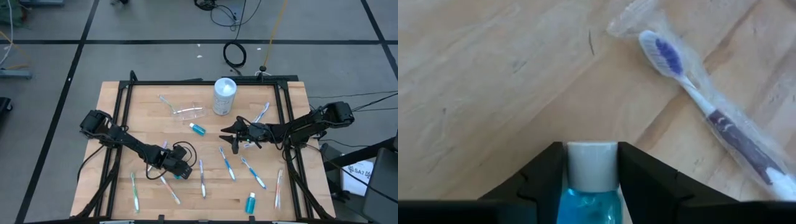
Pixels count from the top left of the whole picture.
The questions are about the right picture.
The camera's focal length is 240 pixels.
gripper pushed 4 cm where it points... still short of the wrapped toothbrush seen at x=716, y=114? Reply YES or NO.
NO
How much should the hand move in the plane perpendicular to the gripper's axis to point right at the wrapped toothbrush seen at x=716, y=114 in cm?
7.3 cm to the right, then 0.9 cm up
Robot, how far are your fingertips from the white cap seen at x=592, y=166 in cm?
1.9 cm
